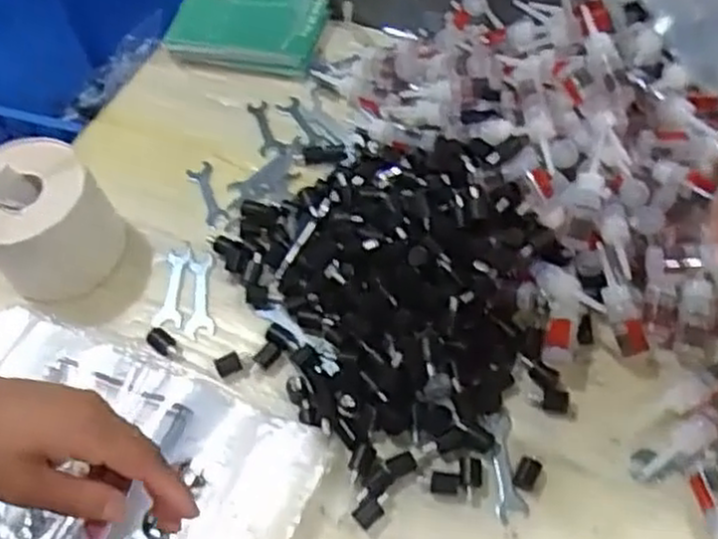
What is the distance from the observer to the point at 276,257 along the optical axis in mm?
760

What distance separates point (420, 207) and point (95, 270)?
35.1cm

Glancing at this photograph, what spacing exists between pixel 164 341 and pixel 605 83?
497mm

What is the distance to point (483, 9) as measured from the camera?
33.58 inches

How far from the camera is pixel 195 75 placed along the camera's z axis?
956 millimetres

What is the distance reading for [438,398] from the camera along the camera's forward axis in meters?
0.665

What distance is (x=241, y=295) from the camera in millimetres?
754

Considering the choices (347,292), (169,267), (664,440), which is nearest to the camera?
(664,440)

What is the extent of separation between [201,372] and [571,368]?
344 millimetres

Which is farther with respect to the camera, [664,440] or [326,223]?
[326,223]

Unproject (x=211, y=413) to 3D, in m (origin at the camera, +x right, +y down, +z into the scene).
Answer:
(-0.132, 0.128, 0.674)

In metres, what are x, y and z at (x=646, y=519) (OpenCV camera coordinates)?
(0.235, 0.204, 0.615)

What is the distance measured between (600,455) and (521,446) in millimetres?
66

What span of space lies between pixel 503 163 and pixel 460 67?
17.5cm

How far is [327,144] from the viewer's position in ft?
2.811

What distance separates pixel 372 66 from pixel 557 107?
9.00 inches

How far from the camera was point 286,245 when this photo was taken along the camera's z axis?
0.771 meters

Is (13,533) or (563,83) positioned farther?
(563,83)

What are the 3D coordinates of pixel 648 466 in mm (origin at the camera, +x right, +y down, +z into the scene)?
(243, 166, 633)

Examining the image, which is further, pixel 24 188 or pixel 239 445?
pixel 24 188

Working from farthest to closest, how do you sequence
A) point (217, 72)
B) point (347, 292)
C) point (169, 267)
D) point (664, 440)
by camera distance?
point (217, 72), point (169, 267), point (347, 292), point (664, 440)

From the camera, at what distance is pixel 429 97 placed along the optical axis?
855 mm

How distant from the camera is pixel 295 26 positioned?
0.925 meters
